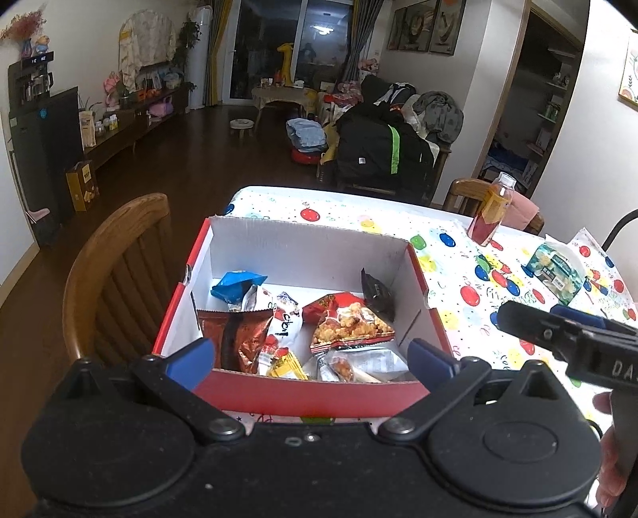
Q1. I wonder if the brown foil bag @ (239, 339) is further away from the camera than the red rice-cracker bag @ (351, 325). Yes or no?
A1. No.

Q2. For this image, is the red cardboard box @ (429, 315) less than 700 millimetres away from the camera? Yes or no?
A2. Yes.

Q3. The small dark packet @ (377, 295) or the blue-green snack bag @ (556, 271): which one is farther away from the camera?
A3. The blue-green snack bag.

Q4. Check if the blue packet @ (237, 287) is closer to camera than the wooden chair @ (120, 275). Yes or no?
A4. Yes.

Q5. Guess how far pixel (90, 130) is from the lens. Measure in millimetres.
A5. 1633 millimetres.

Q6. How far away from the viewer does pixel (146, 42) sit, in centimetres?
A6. 216.2 centimetres.

